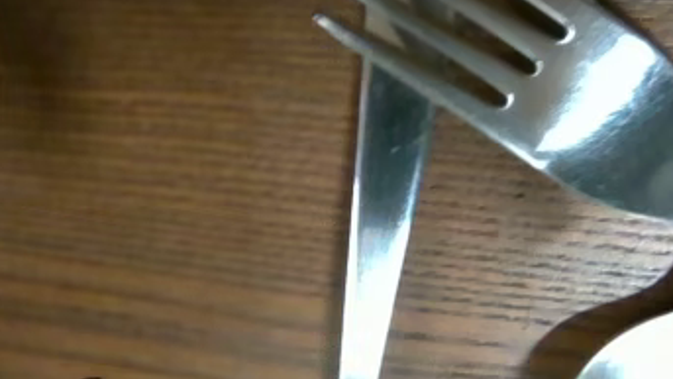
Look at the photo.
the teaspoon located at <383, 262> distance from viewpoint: 12.1 centimeters
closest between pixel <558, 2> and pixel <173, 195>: pixel <558, 2>
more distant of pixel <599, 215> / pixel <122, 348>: pixel <122, 348>
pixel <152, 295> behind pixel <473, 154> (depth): 2.8 centimeters
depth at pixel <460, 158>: 11.0 centimeters
